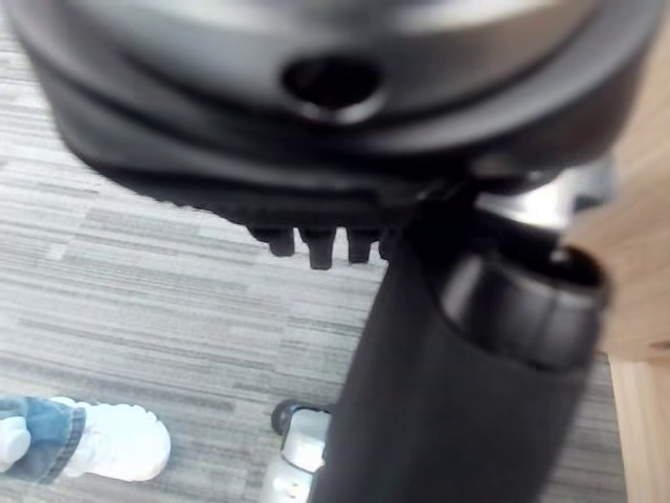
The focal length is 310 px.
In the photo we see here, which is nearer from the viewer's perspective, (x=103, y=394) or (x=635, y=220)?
(x=635, y=220)

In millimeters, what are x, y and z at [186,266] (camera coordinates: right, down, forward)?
(-323, -11, 621)

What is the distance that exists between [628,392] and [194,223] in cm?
86.1

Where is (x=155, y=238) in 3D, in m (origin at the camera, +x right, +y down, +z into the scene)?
(-0.399, -0.070, 0.643)

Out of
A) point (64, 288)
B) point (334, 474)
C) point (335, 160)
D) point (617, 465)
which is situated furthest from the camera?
point (64, 288)

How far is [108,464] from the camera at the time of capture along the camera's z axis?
46.4cm

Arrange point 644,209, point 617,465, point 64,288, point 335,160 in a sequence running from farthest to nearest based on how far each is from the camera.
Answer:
1. point 64,288
2. point 617,465
3. point 644,209
4. point 335,160

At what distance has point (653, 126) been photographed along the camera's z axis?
18.9cm

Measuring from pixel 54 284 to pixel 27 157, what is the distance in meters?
0.36

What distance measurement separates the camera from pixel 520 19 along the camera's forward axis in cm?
3.8

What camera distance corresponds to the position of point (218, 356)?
55.9cm

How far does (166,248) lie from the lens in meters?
0.64

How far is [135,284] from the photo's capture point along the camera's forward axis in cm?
60.6

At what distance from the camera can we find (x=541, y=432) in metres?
0.06

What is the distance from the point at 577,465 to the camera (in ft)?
1.64

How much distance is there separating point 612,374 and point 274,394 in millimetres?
591

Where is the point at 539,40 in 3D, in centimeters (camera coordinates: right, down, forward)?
(2.4, -2.9, 3.9)

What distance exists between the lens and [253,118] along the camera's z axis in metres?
0.04

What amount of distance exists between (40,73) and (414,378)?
0.251ft

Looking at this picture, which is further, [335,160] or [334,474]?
[334,474]

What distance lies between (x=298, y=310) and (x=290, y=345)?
65mm

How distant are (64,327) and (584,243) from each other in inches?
31.93
